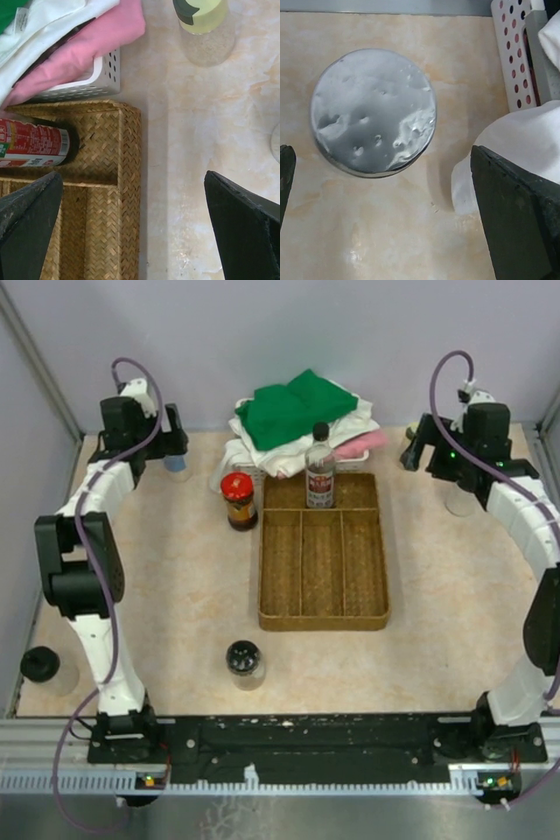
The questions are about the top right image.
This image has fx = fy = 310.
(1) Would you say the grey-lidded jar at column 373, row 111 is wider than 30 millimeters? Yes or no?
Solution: Yes.
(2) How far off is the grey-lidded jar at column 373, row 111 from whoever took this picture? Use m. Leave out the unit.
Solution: 0.134
